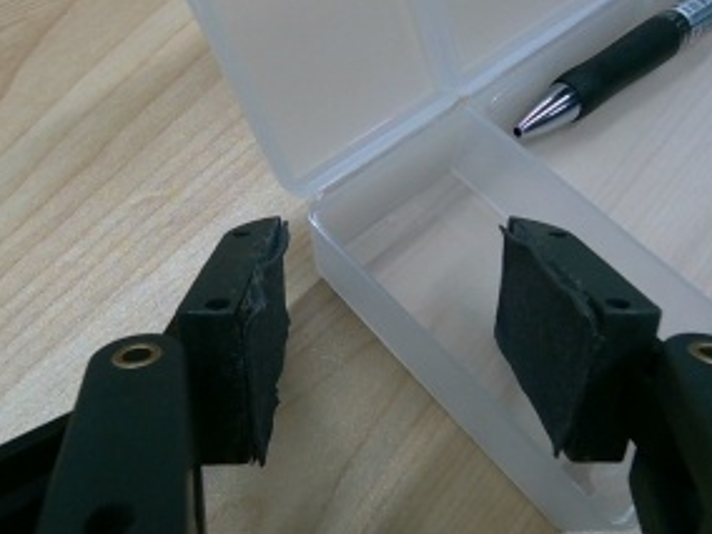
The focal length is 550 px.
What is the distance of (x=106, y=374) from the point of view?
0.062m

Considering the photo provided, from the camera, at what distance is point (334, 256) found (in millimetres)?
98

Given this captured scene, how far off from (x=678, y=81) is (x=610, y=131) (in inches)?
1.16

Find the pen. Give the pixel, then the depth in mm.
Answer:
(640, 43), 134 mm

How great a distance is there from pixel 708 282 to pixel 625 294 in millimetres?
66

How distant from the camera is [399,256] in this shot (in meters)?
0.116

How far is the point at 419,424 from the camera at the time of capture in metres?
0.100

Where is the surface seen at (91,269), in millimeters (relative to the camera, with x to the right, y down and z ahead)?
(-54, 1, 112)

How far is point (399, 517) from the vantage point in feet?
0.302

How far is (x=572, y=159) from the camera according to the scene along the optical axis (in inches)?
5.13

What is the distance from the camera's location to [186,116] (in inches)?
5.21

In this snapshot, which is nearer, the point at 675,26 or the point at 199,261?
the point at 199,261

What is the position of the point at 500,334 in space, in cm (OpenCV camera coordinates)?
(2.7, 1.3, 10.1)

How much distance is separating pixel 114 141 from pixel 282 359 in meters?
0.070

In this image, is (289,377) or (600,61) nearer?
(289,377)

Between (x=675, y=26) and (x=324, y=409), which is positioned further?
(x=675, y=26)

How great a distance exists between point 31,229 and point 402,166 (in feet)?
0.262

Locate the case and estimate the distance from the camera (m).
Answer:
[429,289], 0.112 m

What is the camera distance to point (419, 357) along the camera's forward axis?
0.101m
